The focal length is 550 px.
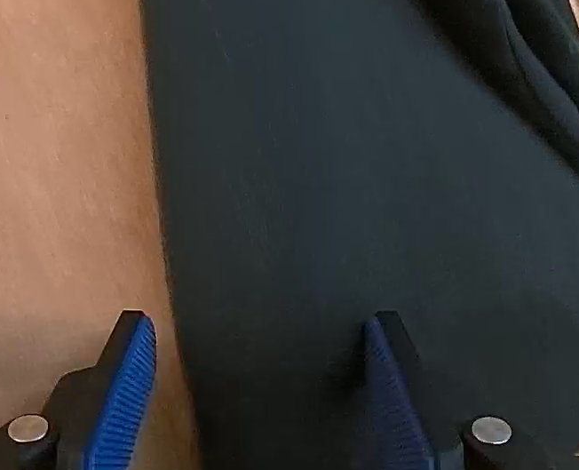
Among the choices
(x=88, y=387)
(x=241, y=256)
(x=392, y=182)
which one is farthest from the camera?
(x=392, y=182)

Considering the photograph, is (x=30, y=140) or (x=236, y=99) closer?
(x=30, y=140)

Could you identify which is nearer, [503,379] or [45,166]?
[45,166]

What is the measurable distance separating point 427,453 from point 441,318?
89mm

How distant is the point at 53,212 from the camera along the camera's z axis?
0.108 meters

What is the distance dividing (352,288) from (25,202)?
81 millimetres

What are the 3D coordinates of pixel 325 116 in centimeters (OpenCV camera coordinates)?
(1.0, -3.1, 14.3)

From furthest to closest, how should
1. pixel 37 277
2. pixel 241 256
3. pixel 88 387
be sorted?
1. pixel 241 256
2. pixel 37 277
3. pixel 88 387

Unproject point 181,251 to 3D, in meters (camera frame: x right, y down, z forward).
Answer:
(-0.024, 0.004, 0.121)

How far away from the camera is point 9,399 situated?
3.76 inches

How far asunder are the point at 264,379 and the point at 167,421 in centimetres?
2.4

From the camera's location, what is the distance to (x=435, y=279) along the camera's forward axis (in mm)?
159

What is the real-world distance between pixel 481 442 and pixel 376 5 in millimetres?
141

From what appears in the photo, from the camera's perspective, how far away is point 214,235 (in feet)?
0.405

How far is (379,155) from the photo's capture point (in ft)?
0.500

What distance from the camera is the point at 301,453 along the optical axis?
124 millimetres

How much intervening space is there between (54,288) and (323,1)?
110 mm

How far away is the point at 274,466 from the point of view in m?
0.121

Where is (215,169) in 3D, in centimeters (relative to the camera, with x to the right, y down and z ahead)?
(-1.7, -1.5, 12.5)

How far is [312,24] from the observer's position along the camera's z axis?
0.481ft

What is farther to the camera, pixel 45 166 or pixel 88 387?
pixel 45 166

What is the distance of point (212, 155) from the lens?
125mm

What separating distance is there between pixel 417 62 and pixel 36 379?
14.8 cm
